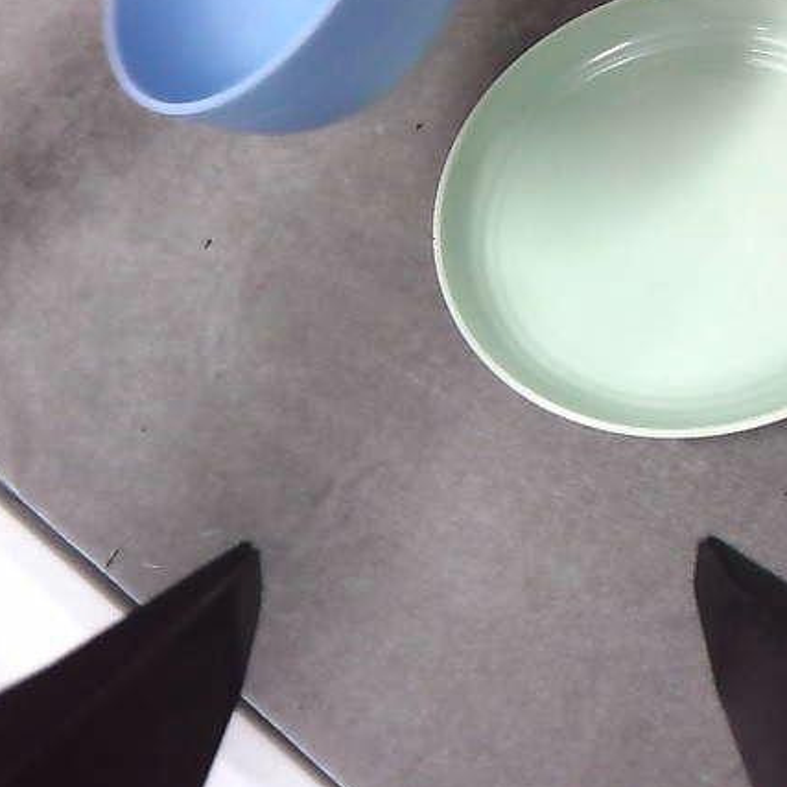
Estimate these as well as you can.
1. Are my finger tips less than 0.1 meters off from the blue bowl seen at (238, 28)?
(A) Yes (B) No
B
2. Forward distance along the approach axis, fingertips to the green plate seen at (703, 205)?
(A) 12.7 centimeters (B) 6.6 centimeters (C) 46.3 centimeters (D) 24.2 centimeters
D
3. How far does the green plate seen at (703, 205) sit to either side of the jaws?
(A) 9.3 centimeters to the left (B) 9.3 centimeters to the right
B
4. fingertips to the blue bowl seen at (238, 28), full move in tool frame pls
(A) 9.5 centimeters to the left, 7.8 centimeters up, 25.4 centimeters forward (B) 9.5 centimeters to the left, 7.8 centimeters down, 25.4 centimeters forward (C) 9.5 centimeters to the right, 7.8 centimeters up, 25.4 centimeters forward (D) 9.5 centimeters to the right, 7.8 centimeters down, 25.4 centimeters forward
A
